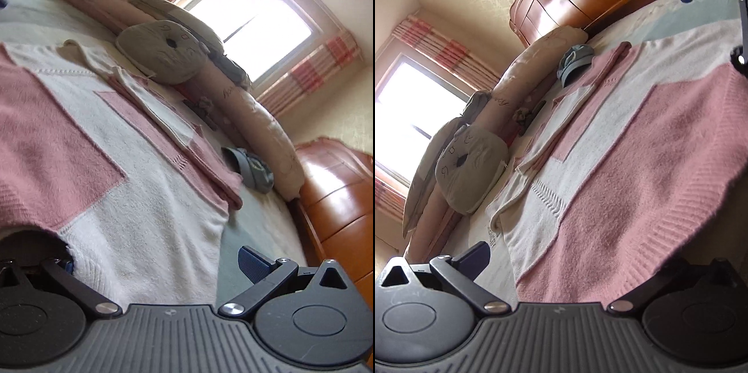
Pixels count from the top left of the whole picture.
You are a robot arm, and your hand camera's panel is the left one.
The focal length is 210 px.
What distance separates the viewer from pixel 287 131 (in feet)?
7.753

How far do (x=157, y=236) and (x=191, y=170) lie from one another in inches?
6.68

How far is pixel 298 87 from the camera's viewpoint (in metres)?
2.074

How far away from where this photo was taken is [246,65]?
90.52 inches

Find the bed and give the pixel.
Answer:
(258, 224)

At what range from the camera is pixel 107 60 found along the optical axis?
42.6 centimetres

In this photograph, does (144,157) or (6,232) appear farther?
(144,157)

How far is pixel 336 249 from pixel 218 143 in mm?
589

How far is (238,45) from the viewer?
2.203 meters

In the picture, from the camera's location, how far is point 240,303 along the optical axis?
0.198 feet

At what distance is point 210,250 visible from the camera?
0.792ft

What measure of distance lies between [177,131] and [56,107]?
0.232 m

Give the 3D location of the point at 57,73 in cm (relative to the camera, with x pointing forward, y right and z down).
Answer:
(23.9, -18.4, -17.0)

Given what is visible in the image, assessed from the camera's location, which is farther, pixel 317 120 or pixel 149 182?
pixel 317 120

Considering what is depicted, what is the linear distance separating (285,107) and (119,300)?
2.629 metres

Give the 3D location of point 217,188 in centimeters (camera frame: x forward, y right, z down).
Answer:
(37.1, 5.4, 0.4)

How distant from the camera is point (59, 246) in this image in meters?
0.098

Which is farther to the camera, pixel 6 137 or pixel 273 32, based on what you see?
pixel 273 32
